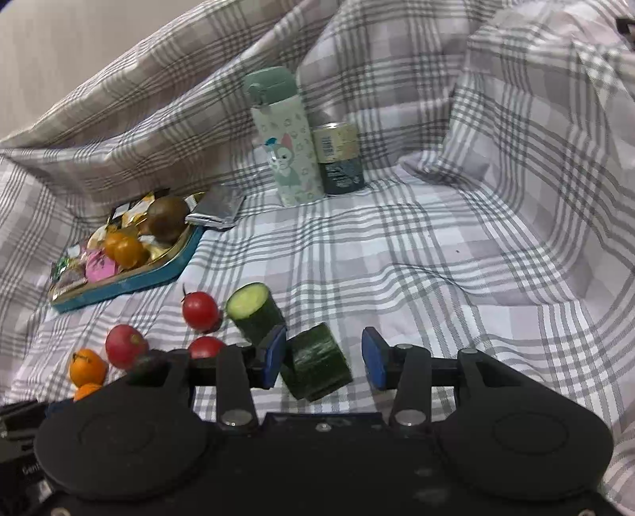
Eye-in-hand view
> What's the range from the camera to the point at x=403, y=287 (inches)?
8.8 in
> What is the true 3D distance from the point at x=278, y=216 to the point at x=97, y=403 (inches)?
13.2 in
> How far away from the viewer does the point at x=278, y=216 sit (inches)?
14.6 in
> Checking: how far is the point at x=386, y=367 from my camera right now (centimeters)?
9.2 cm
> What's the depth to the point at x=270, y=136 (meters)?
0.333 m
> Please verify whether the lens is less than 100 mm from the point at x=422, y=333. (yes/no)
no
